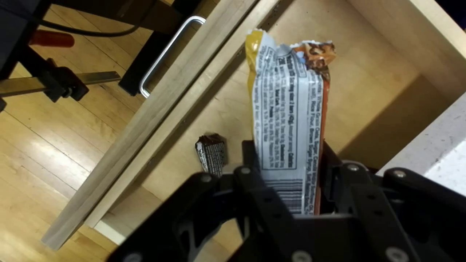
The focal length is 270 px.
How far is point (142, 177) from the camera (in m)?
0.367
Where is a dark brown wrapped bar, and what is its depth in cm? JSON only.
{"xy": [213, 157], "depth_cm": 33.6}
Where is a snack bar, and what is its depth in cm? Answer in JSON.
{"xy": [284, 101], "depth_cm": 13.5}
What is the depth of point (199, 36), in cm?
21.8
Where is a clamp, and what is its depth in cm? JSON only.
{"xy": [69, 84], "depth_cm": 32.0}
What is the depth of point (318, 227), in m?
0.093
